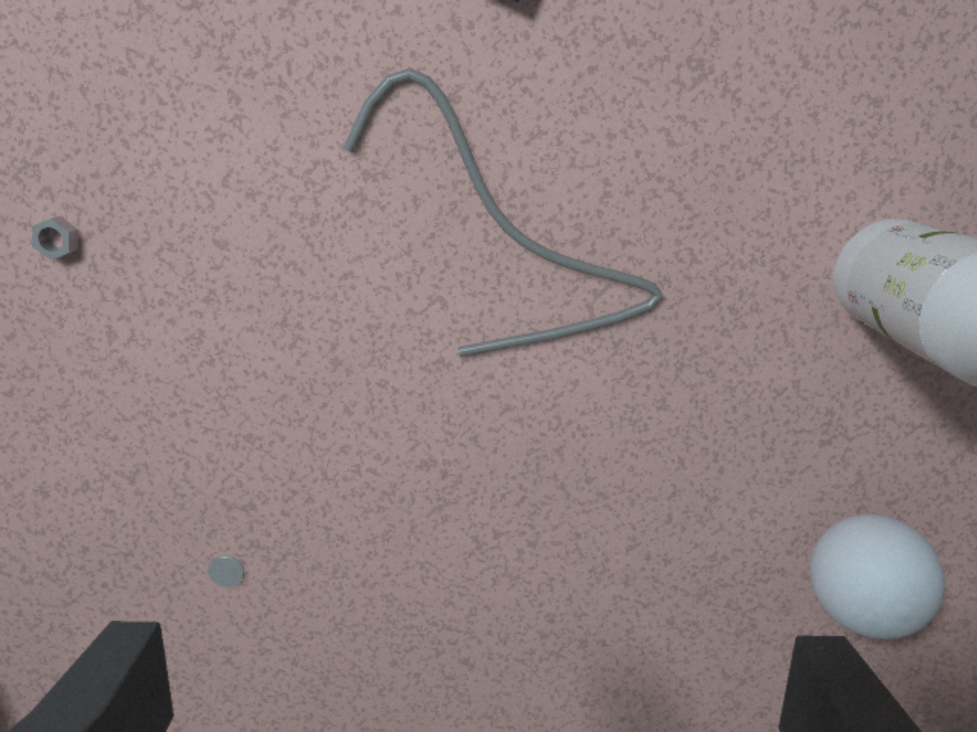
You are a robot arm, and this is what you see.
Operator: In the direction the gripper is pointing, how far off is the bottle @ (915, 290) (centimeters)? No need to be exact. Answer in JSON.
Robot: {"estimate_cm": 17}
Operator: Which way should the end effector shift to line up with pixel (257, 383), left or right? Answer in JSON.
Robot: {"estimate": "left"}
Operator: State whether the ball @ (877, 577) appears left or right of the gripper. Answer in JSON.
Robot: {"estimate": "right"}
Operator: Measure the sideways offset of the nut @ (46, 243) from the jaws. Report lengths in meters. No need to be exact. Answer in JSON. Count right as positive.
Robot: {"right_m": -0.20}
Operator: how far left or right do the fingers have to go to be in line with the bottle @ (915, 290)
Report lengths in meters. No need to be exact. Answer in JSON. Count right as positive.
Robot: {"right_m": 0.16}
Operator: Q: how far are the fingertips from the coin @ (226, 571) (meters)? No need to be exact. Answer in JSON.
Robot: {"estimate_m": 0.31}
